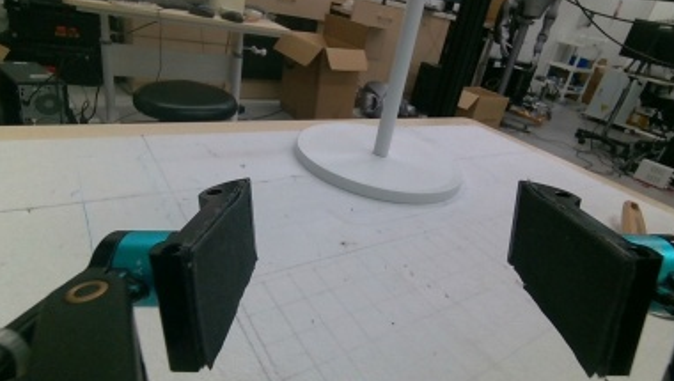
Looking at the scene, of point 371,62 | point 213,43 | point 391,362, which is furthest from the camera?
point 371,62

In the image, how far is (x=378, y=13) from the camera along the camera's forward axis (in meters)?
2.796

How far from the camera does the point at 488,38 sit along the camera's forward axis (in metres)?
3.490

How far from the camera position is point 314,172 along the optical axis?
418mm

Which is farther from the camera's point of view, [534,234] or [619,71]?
[619,71]

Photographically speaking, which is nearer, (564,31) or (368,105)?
(368,105)

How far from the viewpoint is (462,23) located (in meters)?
1.441

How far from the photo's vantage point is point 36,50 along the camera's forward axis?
220.8cm

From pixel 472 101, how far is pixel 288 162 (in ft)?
7.997

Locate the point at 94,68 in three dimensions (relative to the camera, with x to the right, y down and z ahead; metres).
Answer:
(-1.436, -0.727, 2.294)

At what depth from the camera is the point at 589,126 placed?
3.796 meters

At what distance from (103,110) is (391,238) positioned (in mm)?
1975

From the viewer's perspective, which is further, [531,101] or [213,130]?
[531,101]

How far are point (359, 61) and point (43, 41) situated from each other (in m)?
1.820

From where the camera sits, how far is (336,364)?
0.701 ft

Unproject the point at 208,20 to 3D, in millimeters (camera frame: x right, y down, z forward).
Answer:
(-489, -649, 1465)

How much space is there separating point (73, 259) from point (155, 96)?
106.4 centimetres

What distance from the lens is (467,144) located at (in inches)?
24.46

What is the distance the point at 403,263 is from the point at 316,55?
214.6 cm

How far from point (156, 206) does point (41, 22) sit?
258.6 centimetres

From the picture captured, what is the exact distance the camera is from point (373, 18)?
279.3 cm

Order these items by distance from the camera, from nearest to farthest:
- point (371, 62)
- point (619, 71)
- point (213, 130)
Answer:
point (213, 130) < point (371, 62) < point (619, 71)

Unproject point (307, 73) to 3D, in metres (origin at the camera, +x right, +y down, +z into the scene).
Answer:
(-0.180, -0.728, 2.389)
